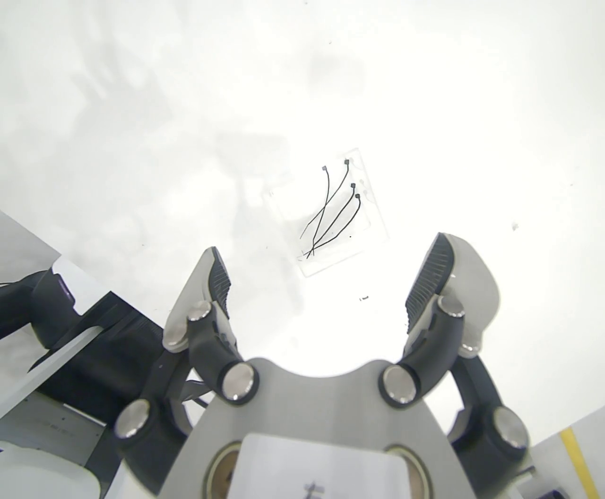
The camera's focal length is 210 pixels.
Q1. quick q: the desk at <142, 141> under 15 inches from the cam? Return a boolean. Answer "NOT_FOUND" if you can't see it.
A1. True

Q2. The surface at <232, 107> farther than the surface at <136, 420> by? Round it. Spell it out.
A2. Five inches

